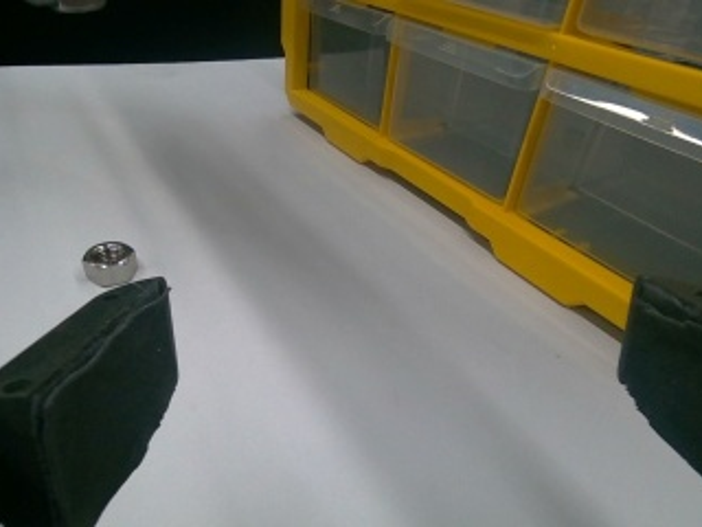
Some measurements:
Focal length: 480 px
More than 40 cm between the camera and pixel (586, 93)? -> No
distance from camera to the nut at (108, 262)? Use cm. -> Approximately 23.3 cm
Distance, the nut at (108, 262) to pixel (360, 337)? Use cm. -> Approximately 12.8 cm
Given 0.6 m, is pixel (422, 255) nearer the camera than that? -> Yes
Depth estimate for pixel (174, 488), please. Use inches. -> Approximately 6.1 in
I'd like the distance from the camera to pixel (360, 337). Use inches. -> Approximately 8.6 in
